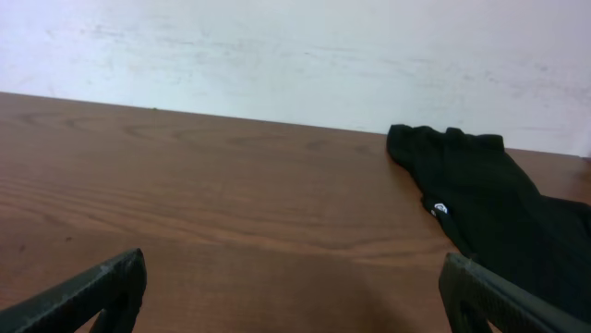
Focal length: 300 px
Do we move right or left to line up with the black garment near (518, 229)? right
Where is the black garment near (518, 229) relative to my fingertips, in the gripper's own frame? Right by 0.269 metres, down by 0.147 metres, forward by 0.221 metres.
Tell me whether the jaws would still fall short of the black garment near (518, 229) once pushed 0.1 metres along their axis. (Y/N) Y.
